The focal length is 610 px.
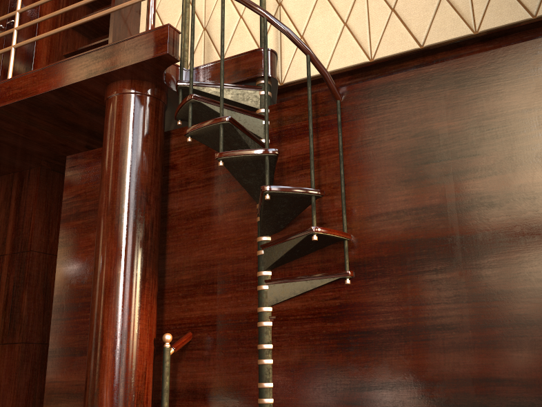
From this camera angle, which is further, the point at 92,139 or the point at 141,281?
the point at 92,139

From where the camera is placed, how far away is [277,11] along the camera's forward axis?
3984 millimetres

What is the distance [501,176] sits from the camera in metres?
2.47

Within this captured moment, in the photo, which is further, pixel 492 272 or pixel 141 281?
pixel 141 281

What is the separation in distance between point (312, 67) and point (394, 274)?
1.63 m

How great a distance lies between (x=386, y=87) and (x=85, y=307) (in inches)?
79.6

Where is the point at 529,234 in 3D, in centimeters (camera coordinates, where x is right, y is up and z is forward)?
(101, -12, 236)

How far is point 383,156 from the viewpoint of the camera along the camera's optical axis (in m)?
2.75

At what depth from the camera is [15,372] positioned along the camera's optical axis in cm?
405

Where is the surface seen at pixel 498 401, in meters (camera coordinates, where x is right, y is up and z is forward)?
(0.85, -0.74, 2.29)

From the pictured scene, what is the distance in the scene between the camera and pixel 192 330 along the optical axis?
3.05m

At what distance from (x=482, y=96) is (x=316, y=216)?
2.99ft

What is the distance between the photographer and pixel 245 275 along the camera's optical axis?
297 centimetres

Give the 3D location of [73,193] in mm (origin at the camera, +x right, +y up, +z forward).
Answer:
(-1183, 61, 3712)

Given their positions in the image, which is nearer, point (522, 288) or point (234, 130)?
point (522, 288)

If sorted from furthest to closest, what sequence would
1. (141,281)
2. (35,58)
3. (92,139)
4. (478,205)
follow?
(35,58)
(92,139)
(141,281)
(478,205)

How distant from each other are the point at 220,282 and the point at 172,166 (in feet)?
2.43

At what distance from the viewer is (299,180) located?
2.94 meters

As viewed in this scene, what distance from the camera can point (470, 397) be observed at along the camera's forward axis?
2.34 m

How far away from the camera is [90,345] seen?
9.38 feet

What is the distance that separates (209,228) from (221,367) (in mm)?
684

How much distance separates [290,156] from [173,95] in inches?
31.3

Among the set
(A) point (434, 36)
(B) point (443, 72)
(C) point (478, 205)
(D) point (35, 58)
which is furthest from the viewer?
(D) point (35, 58)
